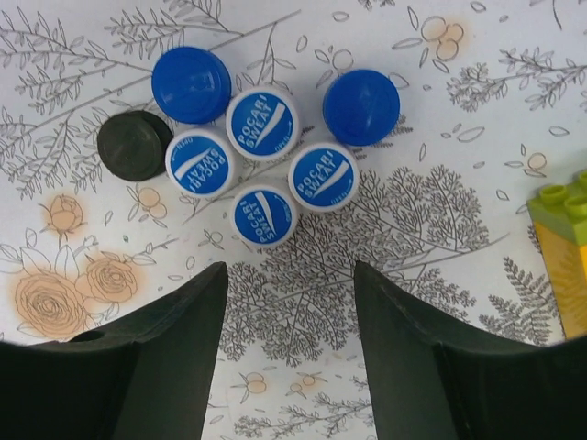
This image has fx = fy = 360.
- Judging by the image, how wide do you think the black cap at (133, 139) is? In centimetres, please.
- Something like 2.9 centimetres.
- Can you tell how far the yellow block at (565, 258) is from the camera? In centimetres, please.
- That's 14.8 centimetres.
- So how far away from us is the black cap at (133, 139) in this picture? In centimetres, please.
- 14.9 centimetres from the camera.
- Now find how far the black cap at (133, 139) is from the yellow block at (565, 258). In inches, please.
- Just about 7.3 inches.
